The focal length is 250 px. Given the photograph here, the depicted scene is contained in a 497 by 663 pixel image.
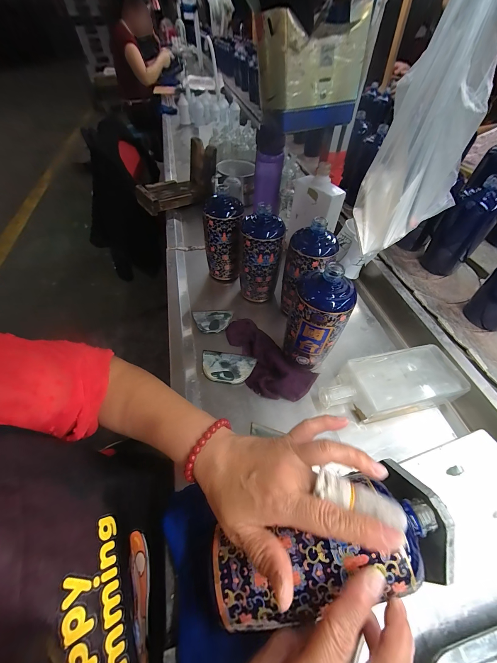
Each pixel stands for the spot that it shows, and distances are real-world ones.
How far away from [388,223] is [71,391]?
47.4 centimetres

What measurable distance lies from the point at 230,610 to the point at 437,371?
0.40 metres

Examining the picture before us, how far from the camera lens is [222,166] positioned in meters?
0.78

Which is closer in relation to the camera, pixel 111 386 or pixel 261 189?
pixel 111 386

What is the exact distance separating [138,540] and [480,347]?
608mm

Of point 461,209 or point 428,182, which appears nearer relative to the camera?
point 428,182

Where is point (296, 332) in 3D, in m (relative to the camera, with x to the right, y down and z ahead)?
(0.072, 0.002, 0.377)

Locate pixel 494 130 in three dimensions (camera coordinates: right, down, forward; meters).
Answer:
(1.095, -0.896, 1.121)

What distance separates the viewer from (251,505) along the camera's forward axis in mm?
190

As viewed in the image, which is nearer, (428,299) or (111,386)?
(111,386)

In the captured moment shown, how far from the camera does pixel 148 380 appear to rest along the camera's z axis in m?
0.31

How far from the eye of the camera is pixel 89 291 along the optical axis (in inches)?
62.48

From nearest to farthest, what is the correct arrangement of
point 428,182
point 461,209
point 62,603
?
point 62,603 < point 428,182 < point 461,209

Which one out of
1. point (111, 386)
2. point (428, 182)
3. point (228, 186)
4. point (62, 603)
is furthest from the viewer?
point (228, 186)

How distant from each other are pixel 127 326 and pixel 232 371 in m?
1.03

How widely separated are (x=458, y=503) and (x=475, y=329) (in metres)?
0.34

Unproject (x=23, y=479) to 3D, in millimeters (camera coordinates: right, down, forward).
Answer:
(-170, 111, 190)

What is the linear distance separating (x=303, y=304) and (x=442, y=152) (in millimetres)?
283

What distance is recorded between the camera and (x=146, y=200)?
73.2 centimetres

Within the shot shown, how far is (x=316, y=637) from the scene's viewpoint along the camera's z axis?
0.513 ft

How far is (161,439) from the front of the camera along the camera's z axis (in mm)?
254

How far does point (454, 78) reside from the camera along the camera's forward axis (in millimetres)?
277

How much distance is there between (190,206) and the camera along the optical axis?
785 mm
